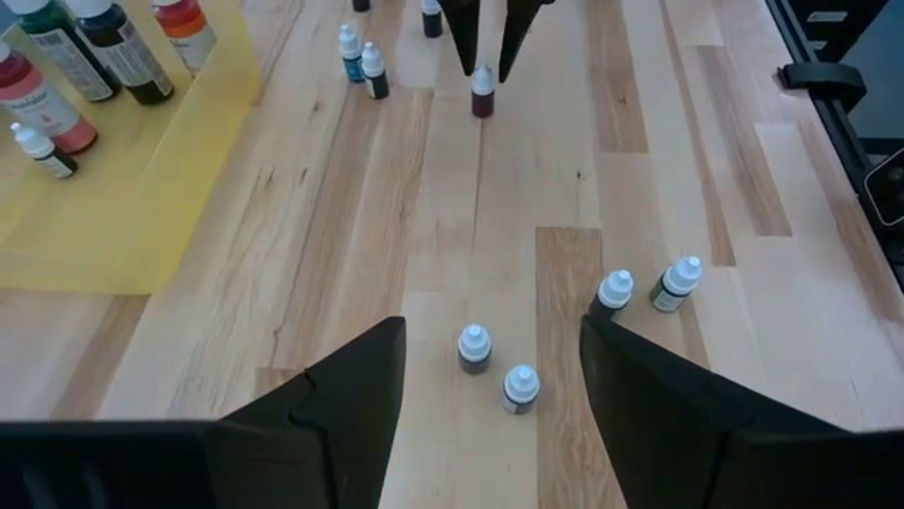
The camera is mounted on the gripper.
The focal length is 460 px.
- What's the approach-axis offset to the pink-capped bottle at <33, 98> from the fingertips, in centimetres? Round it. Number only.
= 26
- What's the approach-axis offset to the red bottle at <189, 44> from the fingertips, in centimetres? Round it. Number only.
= 32
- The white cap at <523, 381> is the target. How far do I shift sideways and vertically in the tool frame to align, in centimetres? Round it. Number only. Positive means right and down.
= [2, 8]
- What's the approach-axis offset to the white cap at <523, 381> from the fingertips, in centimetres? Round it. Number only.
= 10
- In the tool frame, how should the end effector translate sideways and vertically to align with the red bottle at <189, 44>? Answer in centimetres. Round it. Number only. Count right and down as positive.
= [-23, -9]
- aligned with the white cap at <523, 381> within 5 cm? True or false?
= False
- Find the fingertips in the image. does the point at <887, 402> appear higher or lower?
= Lower
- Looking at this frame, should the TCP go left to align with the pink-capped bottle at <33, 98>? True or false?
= True
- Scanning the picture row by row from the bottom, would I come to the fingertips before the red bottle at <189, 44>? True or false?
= True
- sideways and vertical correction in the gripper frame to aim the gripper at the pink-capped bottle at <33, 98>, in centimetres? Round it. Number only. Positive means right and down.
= [-33, -5]
